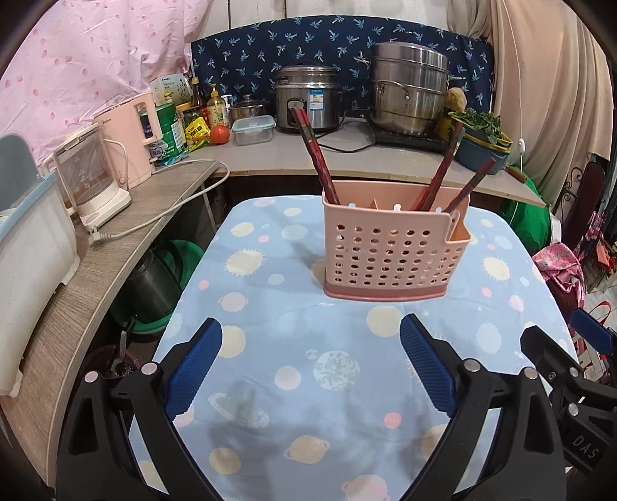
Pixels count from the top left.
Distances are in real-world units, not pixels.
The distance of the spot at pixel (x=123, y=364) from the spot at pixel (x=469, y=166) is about 1.14 metres.
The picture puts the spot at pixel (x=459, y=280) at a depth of 0.32 metres.
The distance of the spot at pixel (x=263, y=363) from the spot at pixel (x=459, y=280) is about 0.31 metres.
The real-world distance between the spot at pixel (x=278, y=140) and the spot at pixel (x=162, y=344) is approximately 0.70 metres.
